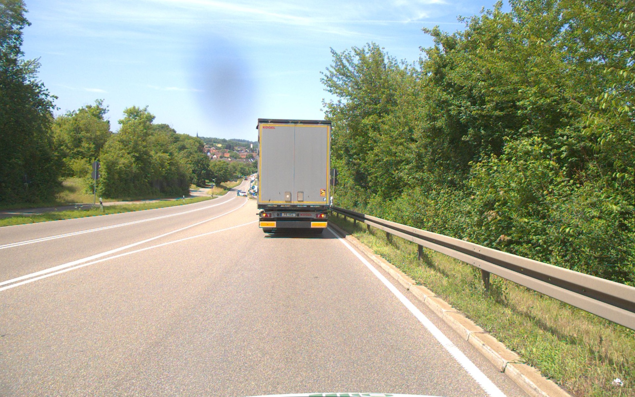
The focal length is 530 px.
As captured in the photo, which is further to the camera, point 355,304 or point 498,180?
point 498,180

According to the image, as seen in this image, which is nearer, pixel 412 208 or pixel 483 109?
pixel 483 109

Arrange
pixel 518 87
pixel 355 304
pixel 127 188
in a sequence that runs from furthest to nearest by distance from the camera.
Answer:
pixel 127 188, pixel 518 87, pixel 355 304

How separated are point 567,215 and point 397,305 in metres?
3.31

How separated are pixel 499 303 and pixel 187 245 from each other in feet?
34.8

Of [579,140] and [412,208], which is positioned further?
[412,208]

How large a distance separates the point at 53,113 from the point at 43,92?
125 inches

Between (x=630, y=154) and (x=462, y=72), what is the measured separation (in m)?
8.03

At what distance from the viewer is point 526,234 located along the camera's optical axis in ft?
34.7

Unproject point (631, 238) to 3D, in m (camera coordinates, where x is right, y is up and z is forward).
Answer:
(4.25, -0.57, 7.34)

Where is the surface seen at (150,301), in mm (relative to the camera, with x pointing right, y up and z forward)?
(-2397, -1411, 7433)

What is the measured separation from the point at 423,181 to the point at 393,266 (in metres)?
9.99

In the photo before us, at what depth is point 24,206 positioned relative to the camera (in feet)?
128

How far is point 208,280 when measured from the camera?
9333 mm

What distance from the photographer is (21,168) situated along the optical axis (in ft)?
135

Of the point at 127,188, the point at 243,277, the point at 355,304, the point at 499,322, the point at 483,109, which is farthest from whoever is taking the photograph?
the point at 127,188

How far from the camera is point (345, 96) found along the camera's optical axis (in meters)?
33.4

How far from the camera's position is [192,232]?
20.3 meters

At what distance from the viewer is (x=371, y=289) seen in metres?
8.79

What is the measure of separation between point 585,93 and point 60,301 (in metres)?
9.27

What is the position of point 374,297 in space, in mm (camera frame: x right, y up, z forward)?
(789, -1477, 8094)

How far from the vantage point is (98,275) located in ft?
32.2

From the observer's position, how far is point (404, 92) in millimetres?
31342
